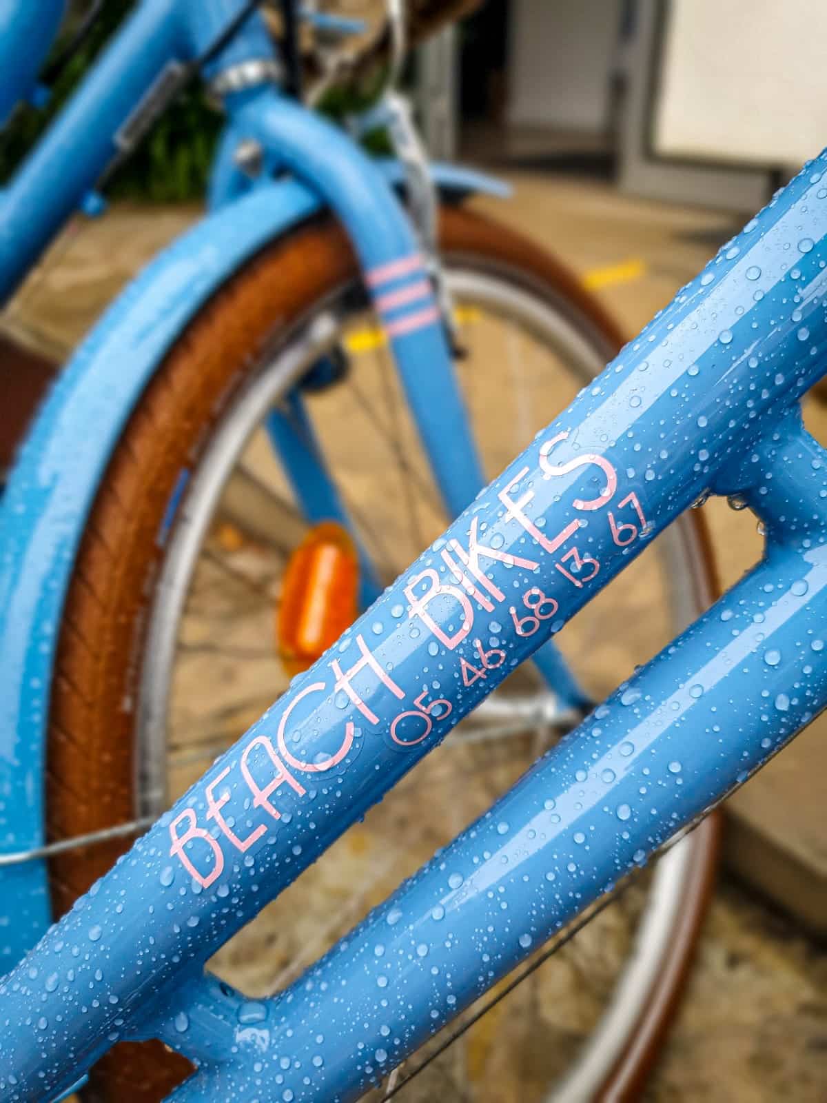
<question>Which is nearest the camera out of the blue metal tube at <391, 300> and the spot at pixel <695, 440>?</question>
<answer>the spot at pixel <695, 440></answer>
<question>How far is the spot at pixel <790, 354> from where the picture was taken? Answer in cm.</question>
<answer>41.6 cm</answer>
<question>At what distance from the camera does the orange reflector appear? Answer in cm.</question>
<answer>61.4 cm</answer>
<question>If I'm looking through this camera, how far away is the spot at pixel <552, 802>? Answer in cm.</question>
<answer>44.8 cm</answer>
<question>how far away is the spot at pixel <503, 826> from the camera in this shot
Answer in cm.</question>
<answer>45.3 cm</answer>
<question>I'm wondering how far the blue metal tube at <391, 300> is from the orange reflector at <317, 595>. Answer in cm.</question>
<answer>18.0 cm</answer>
